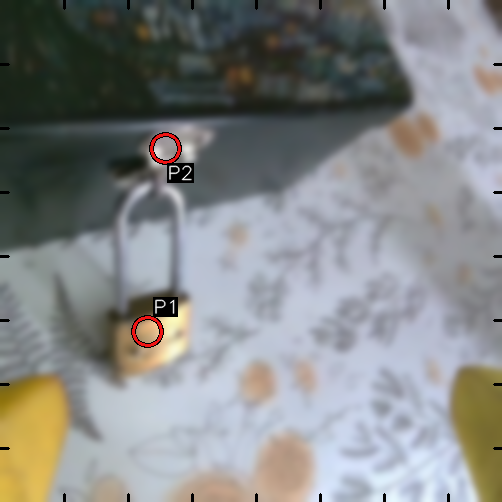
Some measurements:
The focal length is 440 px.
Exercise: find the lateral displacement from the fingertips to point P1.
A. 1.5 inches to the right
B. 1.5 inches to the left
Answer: B
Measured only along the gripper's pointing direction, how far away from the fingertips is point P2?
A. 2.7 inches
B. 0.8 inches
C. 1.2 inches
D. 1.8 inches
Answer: D
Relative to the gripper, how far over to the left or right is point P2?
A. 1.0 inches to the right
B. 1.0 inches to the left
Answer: B
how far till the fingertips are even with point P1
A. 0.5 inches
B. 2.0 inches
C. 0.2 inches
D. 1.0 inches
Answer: B
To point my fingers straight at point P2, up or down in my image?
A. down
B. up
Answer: B
